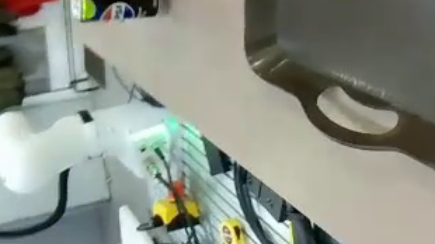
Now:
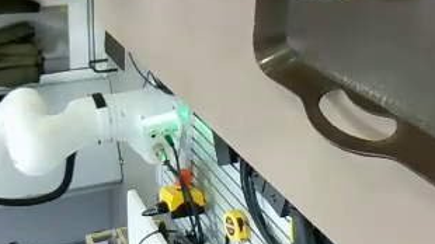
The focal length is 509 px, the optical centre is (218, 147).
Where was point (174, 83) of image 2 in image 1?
[162, 93]
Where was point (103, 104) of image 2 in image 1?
[89, 119]
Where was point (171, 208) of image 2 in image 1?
[166, 221]
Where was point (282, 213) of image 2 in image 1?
[280, 218]
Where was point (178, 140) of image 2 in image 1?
[168, 153]
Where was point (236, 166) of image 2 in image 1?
[229, 174]
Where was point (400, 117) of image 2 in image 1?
[401, 108]
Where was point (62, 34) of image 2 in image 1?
[41, 56]
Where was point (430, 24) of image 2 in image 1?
[425, 14]
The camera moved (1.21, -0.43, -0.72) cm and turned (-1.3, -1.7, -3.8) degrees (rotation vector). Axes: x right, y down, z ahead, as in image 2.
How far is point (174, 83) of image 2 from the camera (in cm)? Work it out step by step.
Match in image 1: (162, 93)
Lens distortion: small
Corrected for the turn = (162, 93) rotated by (1.3, 1.7, 3.8) degrees = (181, 78)
Disparity in x = 181 − 174 = 7 px, too small to triangulate
Depth ≈ 78.2 cm
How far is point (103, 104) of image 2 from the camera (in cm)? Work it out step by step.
Match in image 1: (89, 119)
Lens distortion: small
Corrected for the turn = (89, 119) rotated by (1.3, 1.7, 3.8) degrees = (107, 100)
Disparity in x = 107 − 103 = 4 px, too small to triangulate
Depth ≈ 112.4 cm
